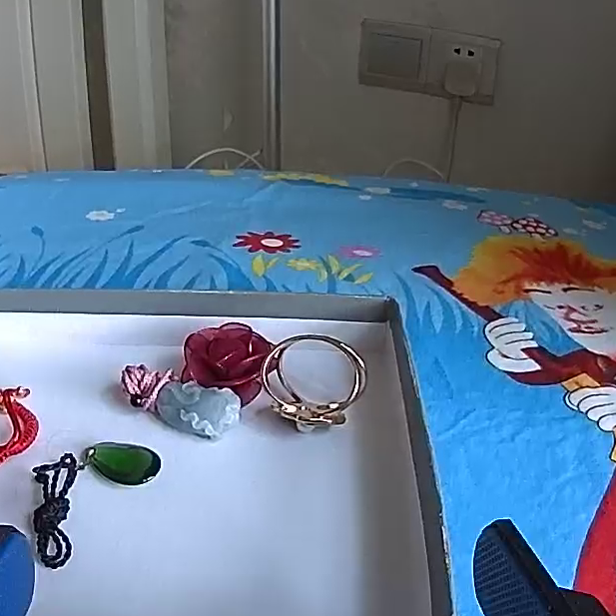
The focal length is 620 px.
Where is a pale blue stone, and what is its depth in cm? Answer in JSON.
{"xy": [204, 411], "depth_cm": 24.8}
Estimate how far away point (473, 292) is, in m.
0.35
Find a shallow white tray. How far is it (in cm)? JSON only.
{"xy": [277, 551], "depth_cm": 21.2}
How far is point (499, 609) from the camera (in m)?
0.10
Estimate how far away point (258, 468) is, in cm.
24.2
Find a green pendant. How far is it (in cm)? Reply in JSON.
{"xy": [121, 461], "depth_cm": 23.5}
